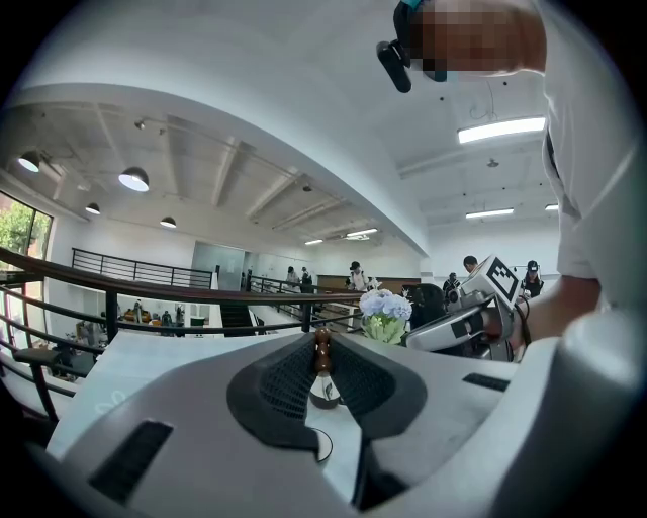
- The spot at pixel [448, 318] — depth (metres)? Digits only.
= 0.158
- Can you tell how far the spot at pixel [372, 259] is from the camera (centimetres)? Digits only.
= 542.1
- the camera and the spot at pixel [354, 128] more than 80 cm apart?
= yes
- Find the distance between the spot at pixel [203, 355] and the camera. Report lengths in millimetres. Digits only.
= 460
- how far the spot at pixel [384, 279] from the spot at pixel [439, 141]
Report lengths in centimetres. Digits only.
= 427.5
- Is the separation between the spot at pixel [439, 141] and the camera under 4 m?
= yes
